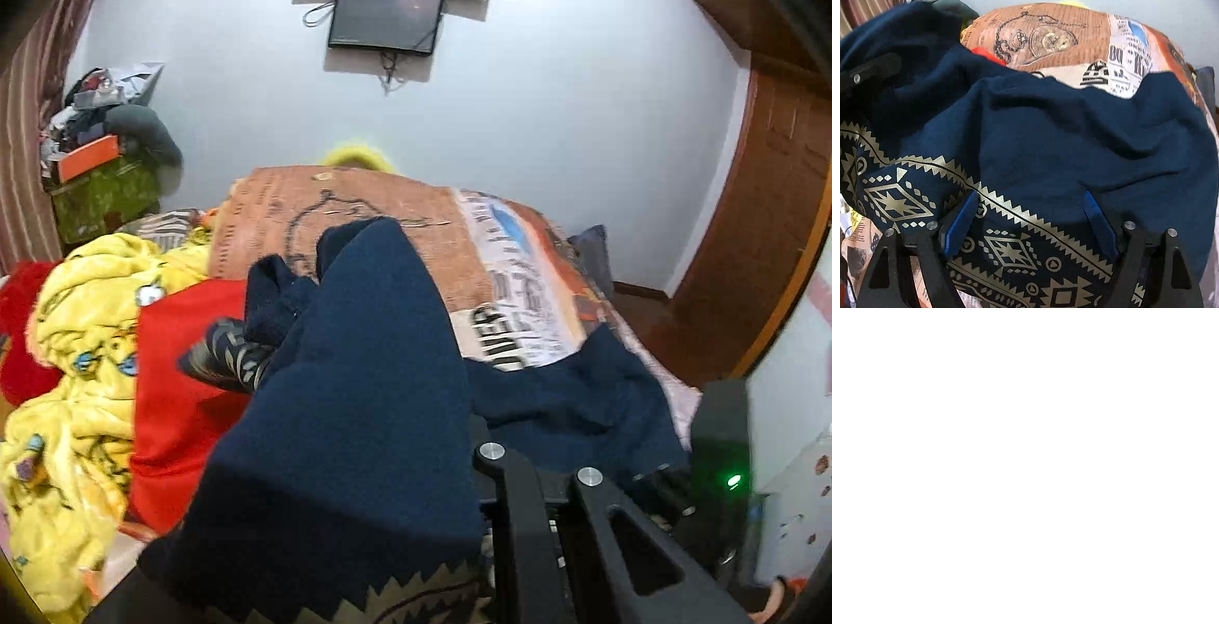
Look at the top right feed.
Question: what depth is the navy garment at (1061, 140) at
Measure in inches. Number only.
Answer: 4.5

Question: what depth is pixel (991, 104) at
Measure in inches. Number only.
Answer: 4.8

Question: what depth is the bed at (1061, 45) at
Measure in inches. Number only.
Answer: 13.7

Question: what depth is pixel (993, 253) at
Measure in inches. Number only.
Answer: 3.7

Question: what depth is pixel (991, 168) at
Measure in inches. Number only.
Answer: 4.5

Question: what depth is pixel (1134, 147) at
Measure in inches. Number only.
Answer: 3.8

